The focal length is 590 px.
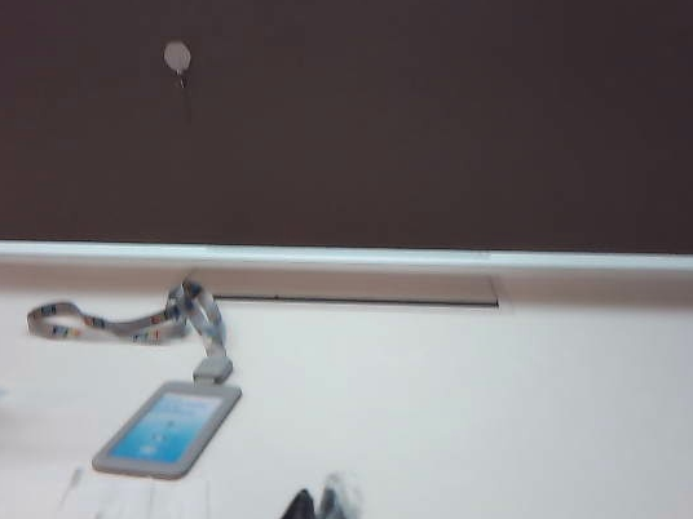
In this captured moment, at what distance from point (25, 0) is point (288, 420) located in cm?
58.0

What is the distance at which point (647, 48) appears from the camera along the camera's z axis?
64.6cm

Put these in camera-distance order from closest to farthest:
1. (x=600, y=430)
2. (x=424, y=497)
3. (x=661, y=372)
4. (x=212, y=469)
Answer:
(x=424, y=497) → (x=212, y=469) → (x=600, y=430) → (x=661, y=372)

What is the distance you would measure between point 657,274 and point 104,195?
0.711 meters

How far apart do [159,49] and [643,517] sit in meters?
0.662

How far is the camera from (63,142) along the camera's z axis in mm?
750

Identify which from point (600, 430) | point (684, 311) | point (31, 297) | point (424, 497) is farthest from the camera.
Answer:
point (31, 297)

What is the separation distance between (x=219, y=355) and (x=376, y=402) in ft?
0.502

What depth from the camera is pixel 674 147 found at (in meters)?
0.680

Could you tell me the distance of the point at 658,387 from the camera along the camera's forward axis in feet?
1.575

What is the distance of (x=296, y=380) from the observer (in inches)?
19.75

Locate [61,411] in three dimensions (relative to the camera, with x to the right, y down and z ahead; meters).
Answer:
(-0.220, 0.117, 0.465)

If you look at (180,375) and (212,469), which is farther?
(180,375)

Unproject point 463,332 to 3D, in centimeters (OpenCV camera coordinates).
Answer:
(11.7, 7.3, 58.3)

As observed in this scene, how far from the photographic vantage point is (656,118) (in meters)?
0.670

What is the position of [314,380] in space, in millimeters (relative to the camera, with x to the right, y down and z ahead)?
(-27, 103, 501)

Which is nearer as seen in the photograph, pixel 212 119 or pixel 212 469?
pixel 212 469

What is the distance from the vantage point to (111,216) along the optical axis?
0.780 m

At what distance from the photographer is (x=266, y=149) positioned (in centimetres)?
72.8

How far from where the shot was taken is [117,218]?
781 millimetres

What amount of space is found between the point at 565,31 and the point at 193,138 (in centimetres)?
45.0

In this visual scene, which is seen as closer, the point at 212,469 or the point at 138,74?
the point at 212,469

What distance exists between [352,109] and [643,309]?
401 mm
